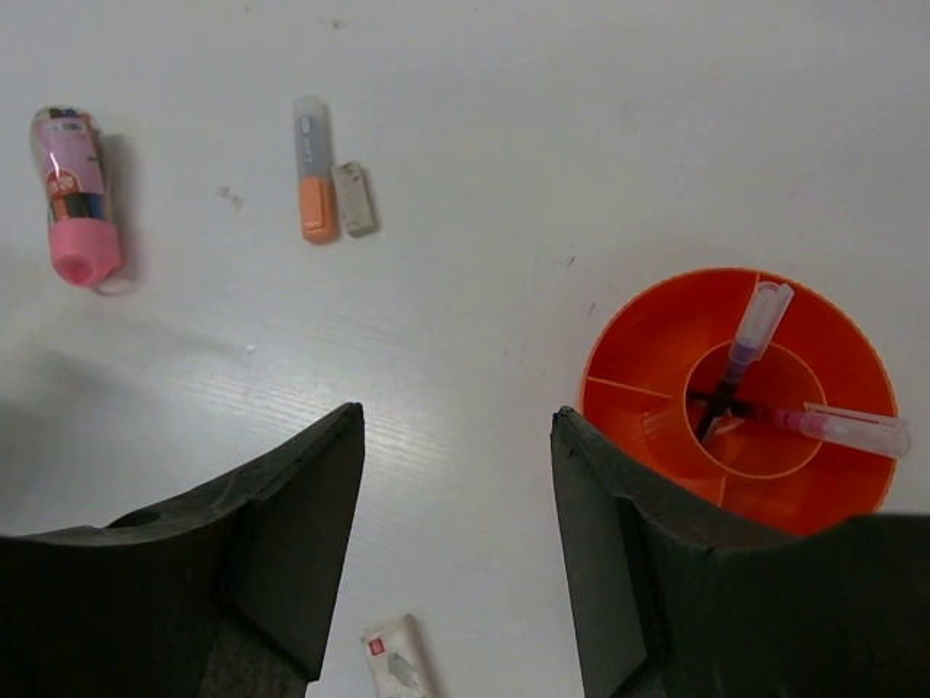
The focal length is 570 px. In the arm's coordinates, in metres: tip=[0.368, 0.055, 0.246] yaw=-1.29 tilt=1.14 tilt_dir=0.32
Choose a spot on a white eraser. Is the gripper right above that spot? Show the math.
White eraser: at (395, 659)
Spot straight below the gripper: (505, 468)
Offset right in the image ≈ -0.065 m
Offset up in the image ≈ -0.111 m
Image right, in the arm's axes = (cos(yaw), sin(yaw)) = (cos(-1.29), sin(-1.29)) = (0.277, -0.961)
Image up, in the arm's axes = (-sin(yaw), cos(yaw)) = (0.961, 0.277)
Move = offset right × image right + offset up × image up = -0.065 × (0.277, -0.961) + (-0.111) × (0.961, 0.277) = (-0.125, 0.032) m
New position = tip + move = (0.368, 0.055) + (-0.125, 0.032) = (0.243, 0.087) m
Length of the move = √((-0.125)² + 0.032²) = 0.129 m
Lined up (within 0.02 m)? 0.129 ≥ 0.02, so no
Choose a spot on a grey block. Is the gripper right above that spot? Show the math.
Grey block: at (352, 198)
Spot straight below the gripper: (505, 468)
Offset right in the image ≈ -0.107 m
Offset up in the image ≈ 0.190 m
Image right, in the arm's axes = (cos(yaw), sin(yaw)) = (cos(-1.29), sin(-1.29)) = (0.277, -0.961)
Image up, in the arm's axes = (-sin(yaw), cos(yaw)) = (0.961, 0.277)
Move = offset right × image right + offset up × image up = -0.107 × (0.277, -0.961) + 0.190 × (0.961, 0.277) = (0.153, 0.155) m
New position = tip + move = (0.368, 0.055) + (0.153, 0.155) = (0.521, 0.210) m
Length of the move = √(0.153² + 0.155²) = 0.218 m
Lined up (within 0.02 m)? 0.218 ≥ 0.02, so no
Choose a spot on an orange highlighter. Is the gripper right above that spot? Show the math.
Orange highlighter: at (311, 172)
Spot straight below the gripper: (505, 468)
Offset right in the image ≈ -0.139 m
Offset up in the image ≈ 0.212 m
Image right, in the arm's axes = (cos(yaw), sin(yaw)) = (cos(-1.29), sin(-1.29)) = (0.277, -0.961)
Image up, in the arm's axes = (-sin(yaw), cos(yaw)) = (0.961, 0.277)
Move = offset right × image right + offset up × image up = -0.139 × (0.277, -0.961) + 0.212 × (0.961, 0.277) = (0.165, 0.192) m
New position = tip + move = (0.368, 0.055) + (0.165, 0.192) = (0.533, 0.247) m
Length of the move = √(0.165² + 0.192²) = 0.253 m
Lined up (within 0.02 m)? 0.253 ≥ 0.02, so no
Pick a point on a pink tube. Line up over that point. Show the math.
Pink tube: at (77, 195)
Spot straight below the gripper: (505, 468)
Offset right in the image ≈ -0.301 m
Offset up in the image ≈ 0.189 m
Image right, in the arm's axes = (cos(yaw), sin(yaw)) = (cos(-1.29), sin(-1.29)) = (0.277, -0.961)
Image up, in the arm's axes = (-sin(yaw), cos(yaw)) = (0.961, 0.277)
Move = offset right × image right + offset up × image up = -0.301 × (0.277, -0.961) + 0.189 × (0.961, 0.277) = (0.098, 0.342) m
New position = tip + move = (0.368, 0.055) + (0.098, 0.342) = (0.466, 0.397) m
Length of the move = √(0.098² + 0.342²) = 0.356 m
Lined up before the move (within 0.02 m)? 0.356 ≥ 0.02, so no
